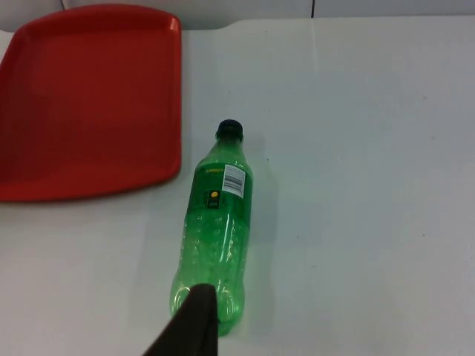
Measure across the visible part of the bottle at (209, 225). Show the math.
Real size ≈ 6.0 cm
Endpoints: (184, 224), (248, 229)
Size in the image = sqrt((248 - 184)^2 + (229 - 224)^2) = 64 px
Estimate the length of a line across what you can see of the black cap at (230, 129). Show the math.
Real size ≈ 2.7 cm
Endpoints: (218, 128), (242, 131)
Size in the image = sqrt((242 - 218)^2 + (131 - 128)^2) = 24 px
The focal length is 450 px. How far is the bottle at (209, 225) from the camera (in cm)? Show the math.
Distance = focal length * real size / size in the image = 450 * 6.0 / 64 = 42.2 cm
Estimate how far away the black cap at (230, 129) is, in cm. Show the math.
Distance = focal length * real size / size in the image = 450 * 2.7 / 24 = 50.6 cm
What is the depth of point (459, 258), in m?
0.439
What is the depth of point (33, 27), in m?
0.700
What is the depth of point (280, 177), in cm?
51.2
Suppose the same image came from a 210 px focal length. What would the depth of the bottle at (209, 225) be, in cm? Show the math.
Distance = focal length * real size / size in the image = 210 * 6.0 / 64 = 19.7 cm
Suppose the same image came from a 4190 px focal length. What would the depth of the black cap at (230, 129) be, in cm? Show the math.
Distance = focal length * real size / size in the image = 4190 * 2.7 / 24 = 471.4 cm
